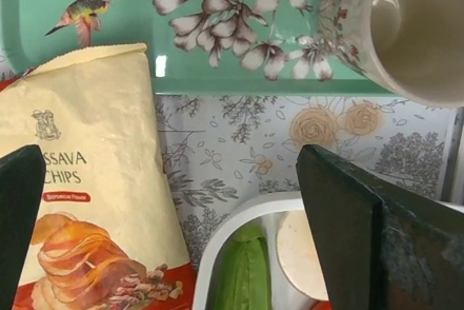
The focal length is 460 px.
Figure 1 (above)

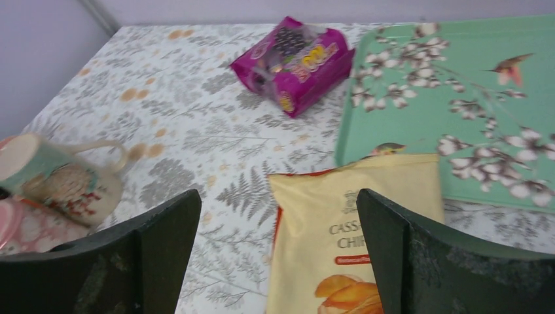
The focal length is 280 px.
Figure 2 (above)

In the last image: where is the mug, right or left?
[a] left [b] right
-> [a]
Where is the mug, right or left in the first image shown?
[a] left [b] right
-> [b]
